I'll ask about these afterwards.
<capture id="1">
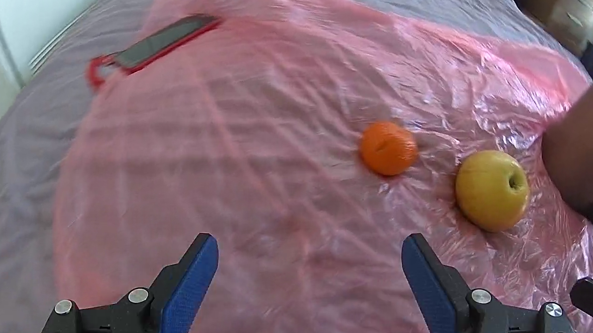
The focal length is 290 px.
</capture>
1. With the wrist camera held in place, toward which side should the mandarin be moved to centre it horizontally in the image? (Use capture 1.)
Left.
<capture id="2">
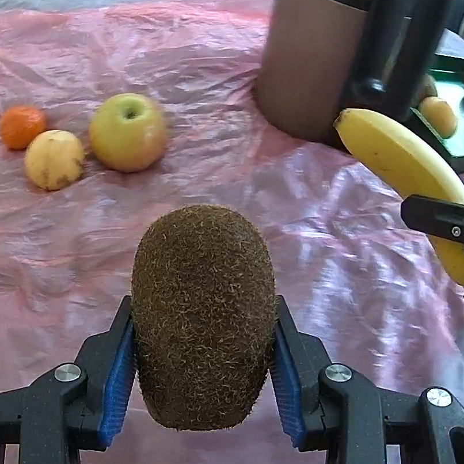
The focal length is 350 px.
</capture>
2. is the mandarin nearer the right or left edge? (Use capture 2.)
Left.
